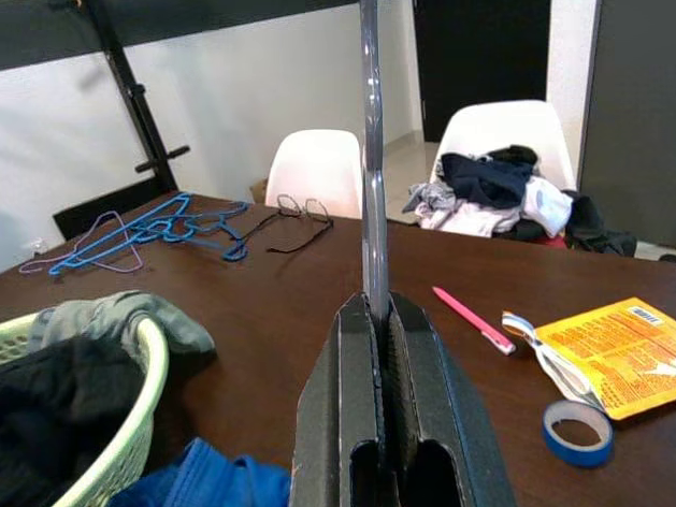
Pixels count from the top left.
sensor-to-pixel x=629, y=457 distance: 31.5 cm
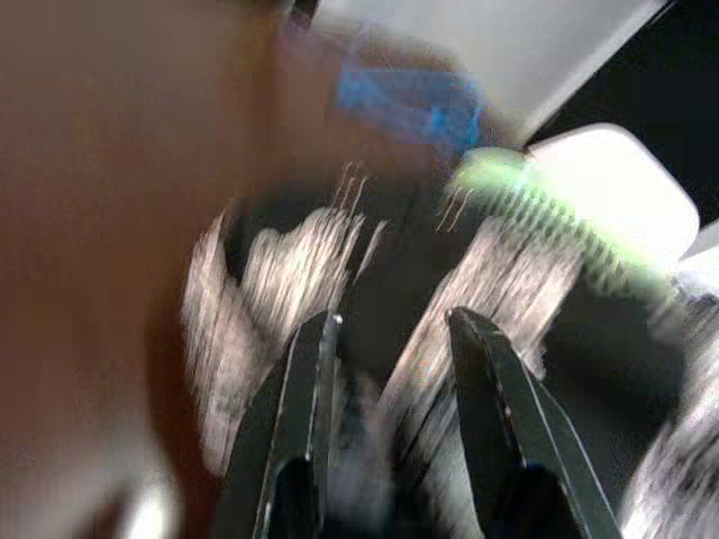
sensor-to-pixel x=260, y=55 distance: 48.0 cm
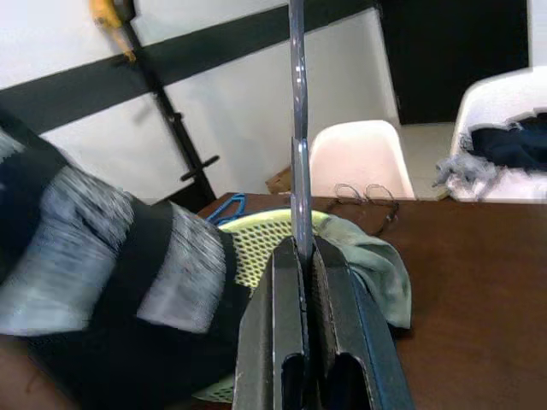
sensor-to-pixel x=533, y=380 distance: 28.9 cm
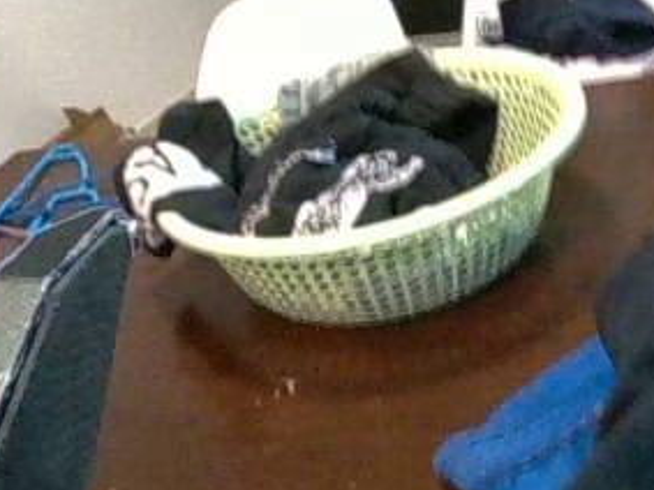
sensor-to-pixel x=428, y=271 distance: 56.6 cm
